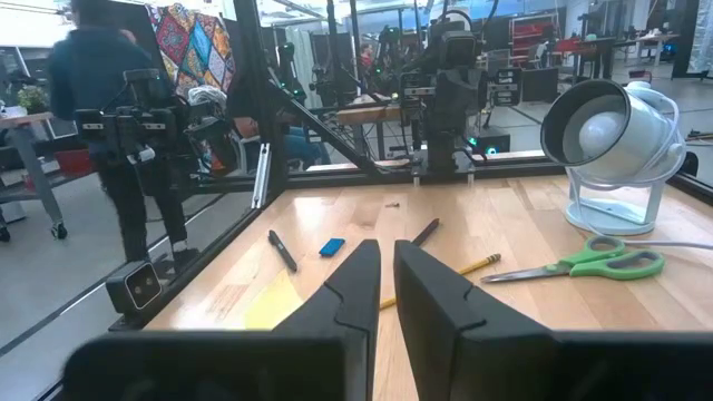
the surface at 410,380 depth (mm): 288
depth at the surface at 56,281 (mm): 2389
farther from lens, the surface at 251,89 or the surface at 690,56: surface at 690,56
the surface at 377,187 camera depth (mm): 753
further back: the surface at 607,85 or the surface at 17,250: surface at 17,250
the surface at 377,187 to the surface at 607,85 straight line (mm): 431
